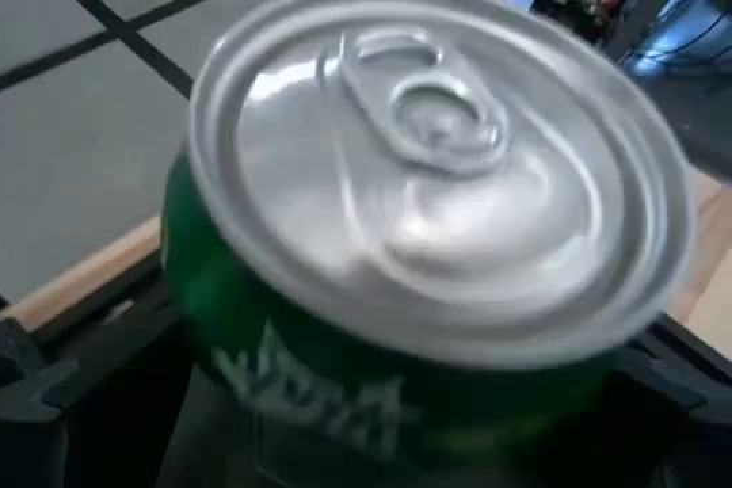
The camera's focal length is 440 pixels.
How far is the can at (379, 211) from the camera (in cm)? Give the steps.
Physical span: about 7.4 cm
Endpoints: (187, 147), (661, 305)
Span in the image = sqrt((661 - 187)^2 + (305 - 147)^2) = 500 px
Depth = focal length * physical span / span in the image = 440 * 7.4 / 500 = 6.5 cm
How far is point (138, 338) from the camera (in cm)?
8.2
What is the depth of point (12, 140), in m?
0.998
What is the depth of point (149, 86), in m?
1.098
